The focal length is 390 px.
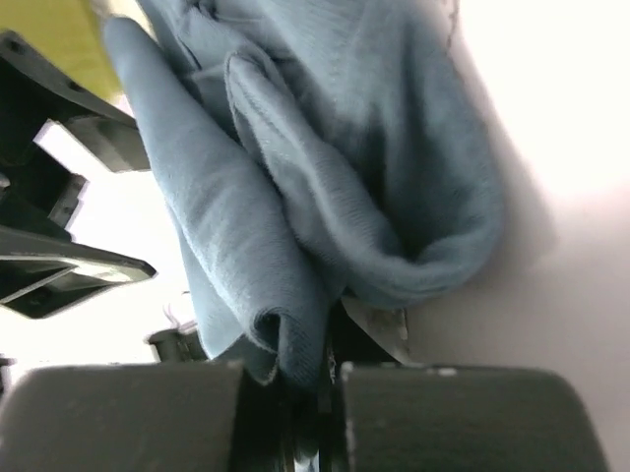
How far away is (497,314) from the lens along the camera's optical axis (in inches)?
3.06

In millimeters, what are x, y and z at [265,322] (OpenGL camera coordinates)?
(-11, -20, -90)

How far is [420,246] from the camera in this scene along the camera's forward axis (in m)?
0.09

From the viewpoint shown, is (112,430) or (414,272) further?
(414,272)

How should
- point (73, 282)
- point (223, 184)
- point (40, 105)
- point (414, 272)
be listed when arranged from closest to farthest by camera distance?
point (414, 272), point (223, 184), point (73, 282), point (40, 105)

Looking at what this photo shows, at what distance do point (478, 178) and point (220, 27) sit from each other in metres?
0.10

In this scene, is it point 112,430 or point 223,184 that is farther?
point 223,184

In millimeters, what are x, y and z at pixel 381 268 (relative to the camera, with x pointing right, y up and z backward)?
(16, -7, -90)

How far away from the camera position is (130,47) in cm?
15.8

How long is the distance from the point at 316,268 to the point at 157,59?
115 mm

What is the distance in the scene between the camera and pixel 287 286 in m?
0.09

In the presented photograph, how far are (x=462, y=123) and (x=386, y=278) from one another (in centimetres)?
3.8

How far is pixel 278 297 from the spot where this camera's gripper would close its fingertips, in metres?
0.06

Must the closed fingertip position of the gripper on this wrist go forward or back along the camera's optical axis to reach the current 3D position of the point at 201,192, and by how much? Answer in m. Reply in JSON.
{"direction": "back", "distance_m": 0.036}

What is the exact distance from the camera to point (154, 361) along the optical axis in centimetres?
64.3

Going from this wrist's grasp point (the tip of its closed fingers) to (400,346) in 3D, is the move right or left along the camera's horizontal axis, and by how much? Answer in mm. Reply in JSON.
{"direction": "right", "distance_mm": 29}

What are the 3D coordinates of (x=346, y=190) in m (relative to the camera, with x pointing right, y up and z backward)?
(0.008, 0.011, -0.095)

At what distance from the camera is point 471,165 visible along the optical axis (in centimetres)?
7.3

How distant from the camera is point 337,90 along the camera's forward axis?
0.311 ft

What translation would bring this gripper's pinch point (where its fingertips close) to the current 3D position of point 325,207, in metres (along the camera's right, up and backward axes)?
(0.005, 0.028, 0.053)

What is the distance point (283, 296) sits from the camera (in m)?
0.09

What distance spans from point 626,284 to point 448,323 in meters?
0.04

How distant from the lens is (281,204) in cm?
10.8

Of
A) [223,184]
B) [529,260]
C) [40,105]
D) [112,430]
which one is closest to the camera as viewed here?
[112,430]

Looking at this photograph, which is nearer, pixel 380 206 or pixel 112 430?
pixel 112 430

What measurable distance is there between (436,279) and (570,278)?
0.03 metres
